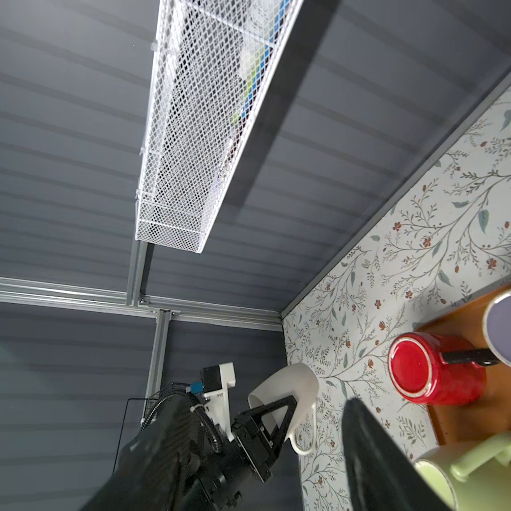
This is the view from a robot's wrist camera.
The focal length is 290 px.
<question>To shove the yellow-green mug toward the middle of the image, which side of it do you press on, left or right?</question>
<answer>Right.</answer>
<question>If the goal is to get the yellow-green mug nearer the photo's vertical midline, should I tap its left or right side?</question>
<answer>Right.</answer>
